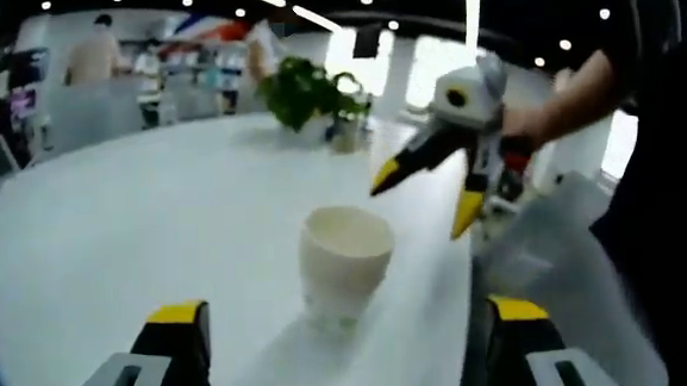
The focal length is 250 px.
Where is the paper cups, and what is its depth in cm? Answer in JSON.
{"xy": [344, 260], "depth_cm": 16.4}
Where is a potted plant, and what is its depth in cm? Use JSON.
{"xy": [314, 94], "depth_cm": 73.8}
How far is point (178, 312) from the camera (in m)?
0.080
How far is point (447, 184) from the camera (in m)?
0.727
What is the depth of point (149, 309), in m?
0.190
